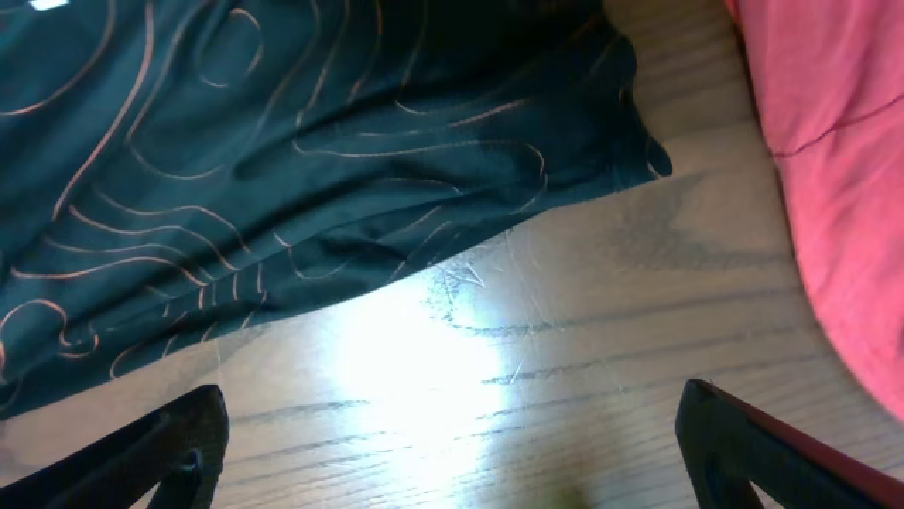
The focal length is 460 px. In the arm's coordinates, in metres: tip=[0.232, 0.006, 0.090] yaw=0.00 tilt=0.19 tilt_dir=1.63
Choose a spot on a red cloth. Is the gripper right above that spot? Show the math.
Red cloth: at (824, 44)
Going straight down, the gripper lands at: (451, 276)
Offset right in the image ≈ 0.128 m
Offset up in the image ≈ 0.090 m
Image right, in the arm's axes = (cos(yaw), sin(yaw)) = (cos(0.00), sin(0.00)) = (1.000, 0.000)
Image up, in the arm's axes = (-sin(yaw), cos(yaw)) = (0.000, 1.000)
Move = offset right * image right + offset up * image up = 0.128 * (1.000, 0.000) + 0.090 * (0.000, 1.000) = (0.128, 0.090) m
Goal = tip + move = (0.232, 0.006) + (0.128, 0.090) = (0.360, 0.096) m
Distance to move = sqrt(0.128^2 + 0.090^2) = 0.156 m
Lined up (within 0.02 m)? 0.156 >= 0.02, so no
